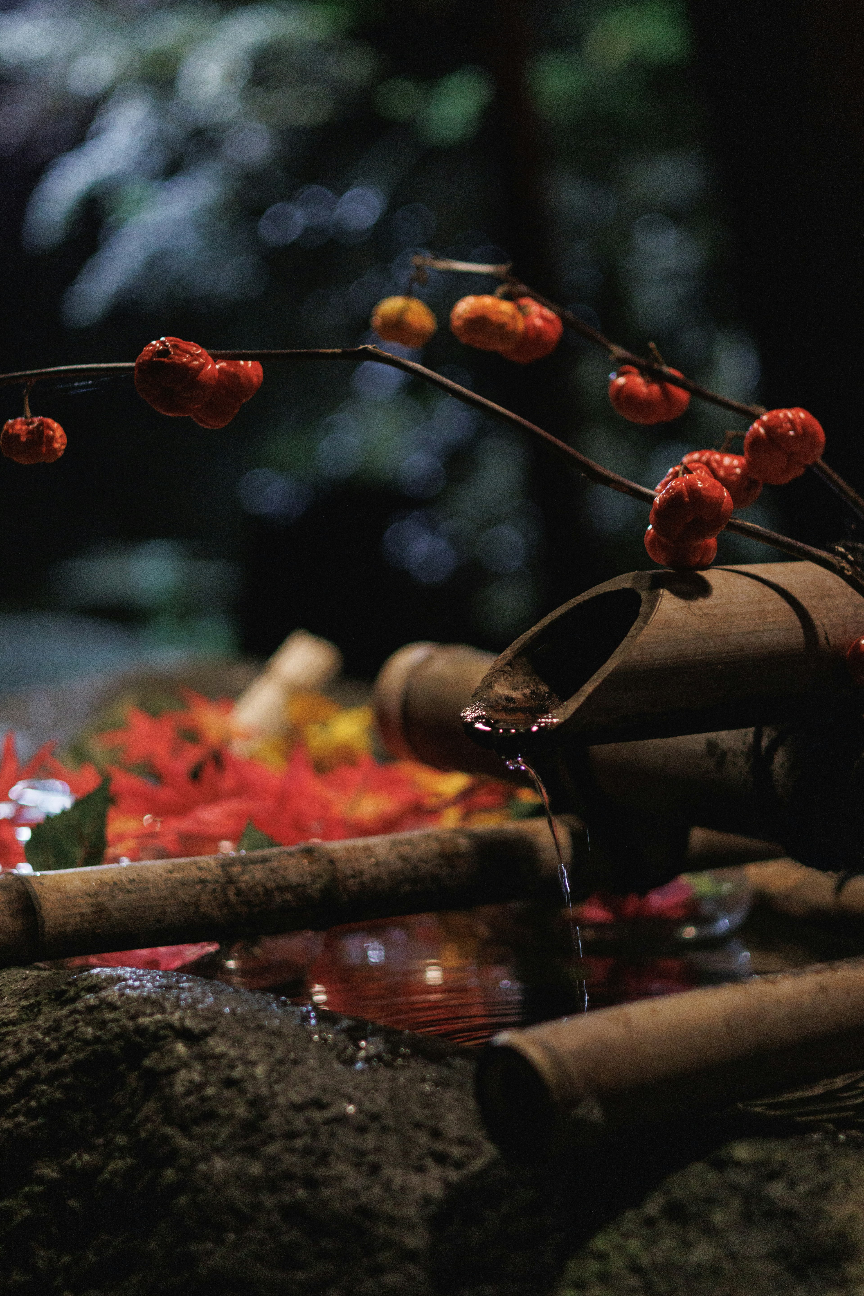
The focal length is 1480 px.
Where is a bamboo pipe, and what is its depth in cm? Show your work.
Location: (433, 707)
Endpoints: (407, 644), (459, 769)
Size in the image = √((459 − 407)² + (769 − 644)²) = 135 px
Real size ≈ 6.5 cm
Depth = focal length × real size ÷ size in the image = 1480 × 6.5 ÷ 135 = 71.3 cm
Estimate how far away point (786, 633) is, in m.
0.479
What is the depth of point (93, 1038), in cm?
45.5
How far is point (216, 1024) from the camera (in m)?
0.449
